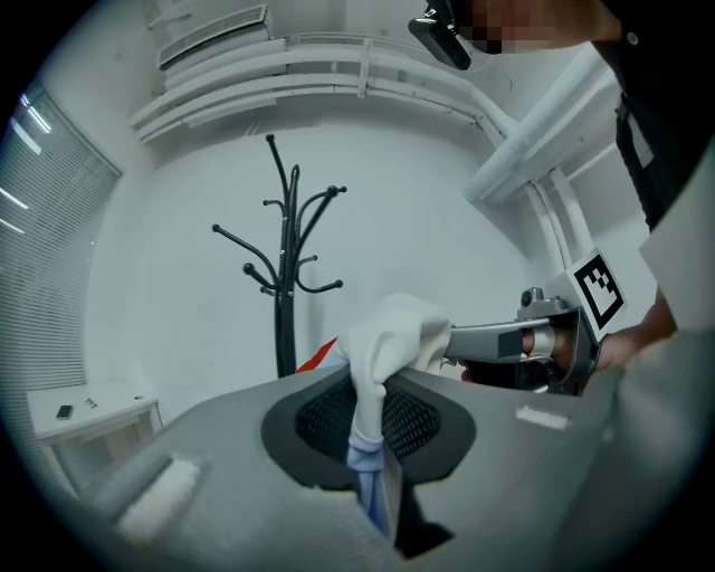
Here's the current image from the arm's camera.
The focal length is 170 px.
farther from camera: the black coat stand near column 289, row 292 than point column 425, row 211? Answer yes or no.
Answer: No
farther from camera: point column 218, row 371 than point column 466, row 225? Answer yes or no.
Answer: No
Let me know the depth of point column 210, row 324. Use centimetres. Tell me briefly.
Answer: Depth: 67.1 centimeters.
Give the depth of point column 461, row 295 relative to the camera. Use centimetres. Answer in a sentence.
Answer: The depth is 84.8 centimeters.
For this image, is point column 353, row 273 less than 60 centimeters away from the camera? Answer yes or no.
Answer: No
Compute the depth of point column 324, row 217 in camera coordinates. Use centimetres. Answer in a sentence.
Answer: I'd estimate 84.9 centimeters.
